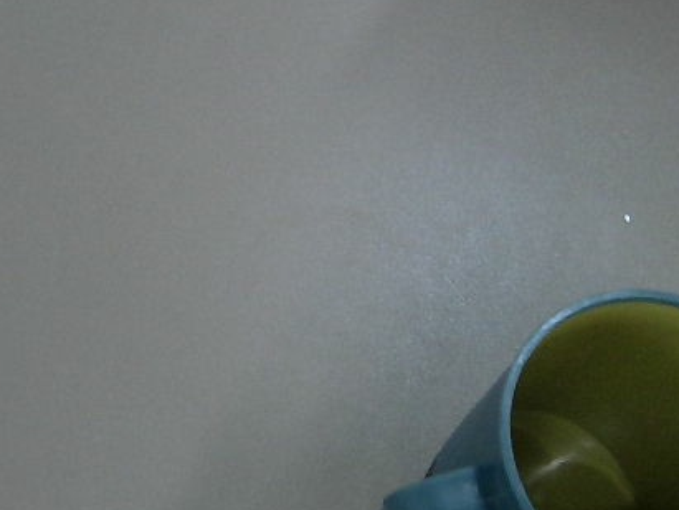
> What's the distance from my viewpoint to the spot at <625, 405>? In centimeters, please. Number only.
26.4
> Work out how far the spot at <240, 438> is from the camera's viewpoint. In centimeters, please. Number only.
27.3
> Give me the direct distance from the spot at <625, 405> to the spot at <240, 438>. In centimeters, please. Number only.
13.3
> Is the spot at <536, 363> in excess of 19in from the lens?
no
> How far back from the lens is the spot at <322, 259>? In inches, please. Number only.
12.3
